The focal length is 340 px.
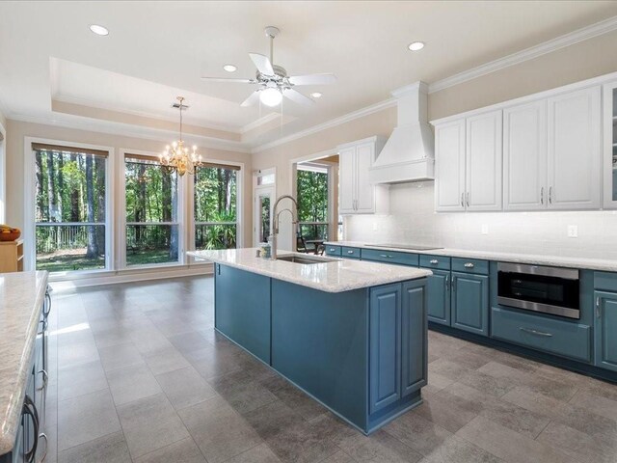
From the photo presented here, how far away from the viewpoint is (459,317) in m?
3.58

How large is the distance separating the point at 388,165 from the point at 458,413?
304 cm

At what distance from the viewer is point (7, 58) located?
3693 millimetres

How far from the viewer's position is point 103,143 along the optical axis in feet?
21.1

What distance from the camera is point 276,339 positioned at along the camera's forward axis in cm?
286

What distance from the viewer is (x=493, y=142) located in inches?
140

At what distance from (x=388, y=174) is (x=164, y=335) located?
335 centimetres

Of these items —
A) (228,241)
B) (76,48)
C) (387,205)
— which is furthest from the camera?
(228,241)

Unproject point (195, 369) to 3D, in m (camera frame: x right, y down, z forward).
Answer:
(-0.98, 1.19, 2.93)

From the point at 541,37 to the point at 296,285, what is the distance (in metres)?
3.34

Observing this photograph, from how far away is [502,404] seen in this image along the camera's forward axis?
7.79 feet

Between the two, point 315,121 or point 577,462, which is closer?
point 577,462

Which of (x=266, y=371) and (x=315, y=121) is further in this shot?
(x=315, y=121)

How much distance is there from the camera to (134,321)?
423cm

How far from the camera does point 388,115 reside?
16.2 ft

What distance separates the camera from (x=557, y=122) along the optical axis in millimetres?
3107

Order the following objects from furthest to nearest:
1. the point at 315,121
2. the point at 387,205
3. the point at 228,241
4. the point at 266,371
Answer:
the point at 228,241 > the point at 315,121 > the point at 387,205 > the point at 266,371

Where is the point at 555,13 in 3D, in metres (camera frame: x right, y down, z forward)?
(2.12, -1.87, 2.91)

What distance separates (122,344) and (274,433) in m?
2.21

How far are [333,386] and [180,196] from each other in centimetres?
615

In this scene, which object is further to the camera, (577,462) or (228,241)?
(228,241)

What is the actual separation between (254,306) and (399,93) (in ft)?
11.0

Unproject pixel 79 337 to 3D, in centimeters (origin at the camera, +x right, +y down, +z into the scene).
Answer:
(-249, 115, 369)
